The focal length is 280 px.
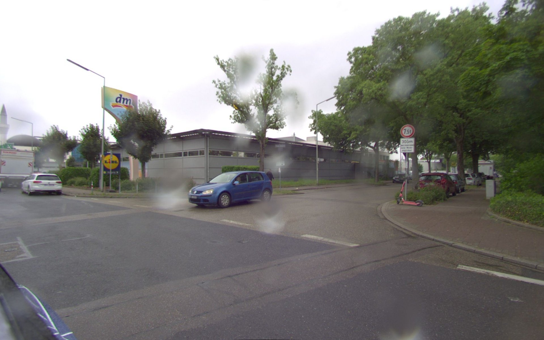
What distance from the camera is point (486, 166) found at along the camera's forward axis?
4792 centimetres

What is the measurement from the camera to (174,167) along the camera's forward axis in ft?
96.7

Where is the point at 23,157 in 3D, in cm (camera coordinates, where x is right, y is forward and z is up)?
(-2397, 2770, 105)

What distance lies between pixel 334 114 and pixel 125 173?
2262 cm

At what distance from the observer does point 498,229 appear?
22.7ft

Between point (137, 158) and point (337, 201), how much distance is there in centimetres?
1656

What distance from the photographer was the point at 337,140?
108 ft

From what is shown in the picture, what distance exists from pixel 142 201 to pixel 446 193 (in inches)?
597

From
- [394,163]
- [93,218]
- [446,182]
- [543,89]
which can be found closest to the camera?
[93,218]

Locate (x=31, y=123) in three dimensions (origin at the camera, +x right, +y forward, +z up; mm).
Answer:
(-33941, 40528, 6273)

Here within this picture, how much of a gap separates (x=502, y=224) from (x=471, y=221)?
0.69 meters

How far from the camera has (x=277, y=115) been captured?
19279 millimetres

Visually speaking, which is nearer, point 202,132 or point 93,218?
point 93,218

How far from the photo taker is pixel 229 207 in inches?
443

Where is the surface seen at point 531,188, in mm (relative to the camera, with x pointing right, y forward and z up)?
(8658, 9294, -620)

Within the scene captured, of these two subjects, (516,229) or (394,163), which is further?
(394,163)

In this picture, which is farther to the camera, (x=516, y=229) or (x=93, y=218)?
(x=93, y=218)

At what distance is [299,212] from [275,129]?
1261 cm

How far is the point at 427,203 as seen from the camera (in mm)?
12348

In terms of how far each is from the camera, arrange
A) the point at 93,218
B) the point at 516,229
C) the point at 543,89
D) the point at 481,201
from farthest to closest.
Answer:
the point at 481,201 → the point at 543,89 → the point at 93,218 → the point at 516,229

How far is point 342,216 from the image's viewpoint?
923 cm

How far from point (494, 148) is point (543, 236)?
37310 millimetres

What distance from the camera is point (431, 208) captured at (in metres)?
11.0
